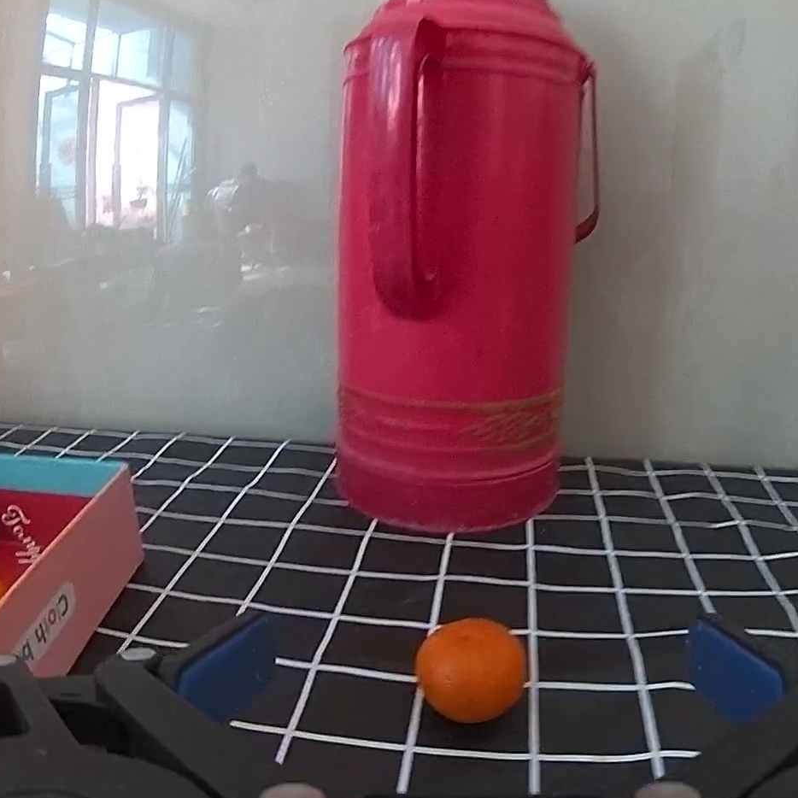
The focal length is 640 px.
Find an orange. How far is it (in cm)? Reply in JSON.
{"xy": [471, 668], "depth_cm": 21.9}
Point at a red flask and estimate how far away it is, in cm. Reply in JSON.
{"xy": [465, 248], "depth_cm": 31.1}
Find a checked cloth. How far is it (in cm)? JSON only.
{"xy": [755, 555], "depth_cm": 35.9}
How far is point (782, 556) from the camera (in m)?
0.357
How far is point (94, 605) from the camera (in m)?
0.253
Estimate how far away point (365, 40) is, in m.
0.285
